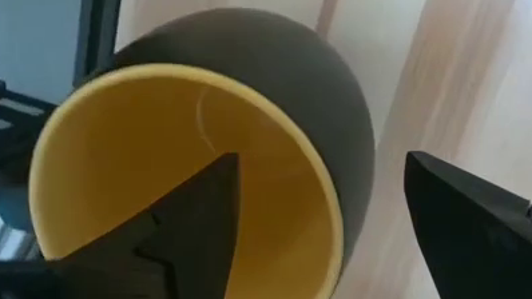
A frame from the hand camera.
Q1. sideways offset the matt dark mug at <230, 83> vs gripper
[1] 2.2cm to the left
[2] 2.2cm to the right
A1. 1

